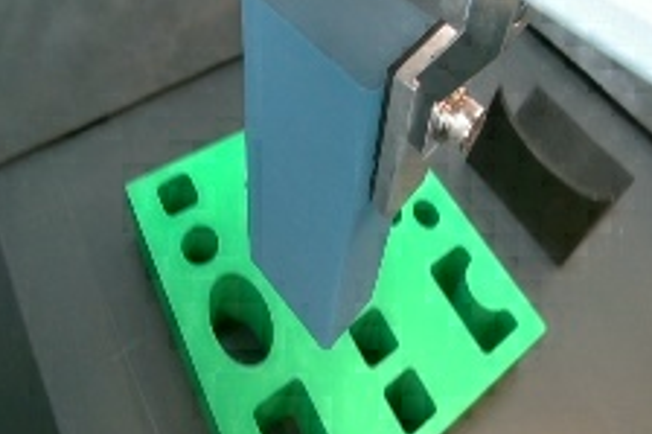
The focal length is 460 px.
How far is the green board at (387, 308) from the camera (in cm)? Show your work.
Real size ≈ 23.4 cm
Opposite edges: (196, 383), (500, 265)
Size in the image = √((500 - 196)² + (383 - 265)²) = 326 px
Distance = focal length · real size / size in the image = 460 · 23.4 / 326 = 33.0 cm
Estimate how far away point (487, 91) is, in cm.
53.8
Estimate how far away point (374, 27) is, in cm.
12.5
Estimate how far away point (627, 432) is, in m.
0.355
